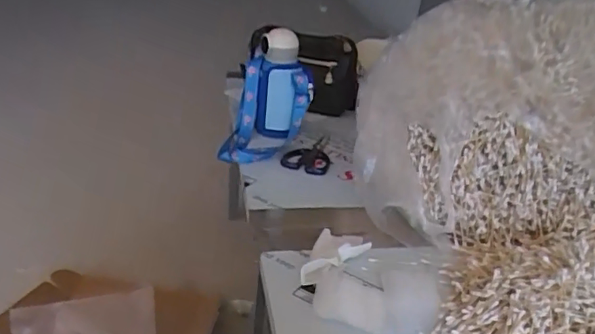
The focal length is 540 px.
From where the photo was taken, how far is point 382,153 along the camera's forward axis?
2.891 ft

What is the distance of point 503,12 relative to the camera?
830mm

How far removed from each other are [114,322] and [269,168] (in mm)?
427

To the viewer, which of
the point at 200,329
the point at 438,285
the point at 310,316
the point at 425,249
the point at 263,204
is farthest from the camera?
the point at 200,329

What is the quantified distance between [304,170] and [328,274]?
1.019ft

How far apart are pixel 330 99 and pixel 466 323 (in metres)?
0.694

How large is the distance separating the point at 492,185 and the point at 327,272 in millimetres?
294

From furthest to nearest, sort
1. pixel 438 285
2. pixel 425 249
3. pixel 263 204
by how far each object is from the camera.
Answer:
pixel 263 204 → pixel 425 249 → pixel 438 285

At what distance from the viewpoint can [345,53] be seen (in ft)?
3.858

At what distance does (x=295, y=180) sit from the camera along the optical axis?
3.259ft

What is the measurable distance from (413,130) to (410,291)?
25.3 cm

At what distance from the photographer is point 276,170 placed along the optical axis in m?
1.016

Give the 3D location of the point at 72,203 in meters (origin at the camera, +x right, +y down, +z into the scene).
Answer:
(-0.794, 0.134, 1.891)

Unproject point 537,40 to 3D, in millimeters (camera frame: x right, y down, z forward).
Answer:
(359, -187, 827)

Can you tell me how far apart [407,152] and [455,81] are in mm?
125

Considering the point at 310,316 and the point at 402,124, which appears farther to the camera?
the point at 402,124

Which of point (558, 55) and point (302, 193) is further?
point (302, 193)

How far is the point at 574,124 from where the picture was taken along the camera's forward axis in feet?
2.670

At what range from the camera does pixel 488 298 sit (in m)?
0.650

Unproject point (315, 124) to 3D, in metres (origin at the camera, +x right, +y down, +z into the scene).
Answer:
(0.040, -0.090, 1.198)

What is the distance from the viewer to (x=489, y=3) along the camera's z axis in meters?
0.845

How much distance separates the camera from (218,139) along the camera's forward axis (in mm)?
1352

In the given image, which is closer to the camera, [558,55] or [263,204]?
[558,55]
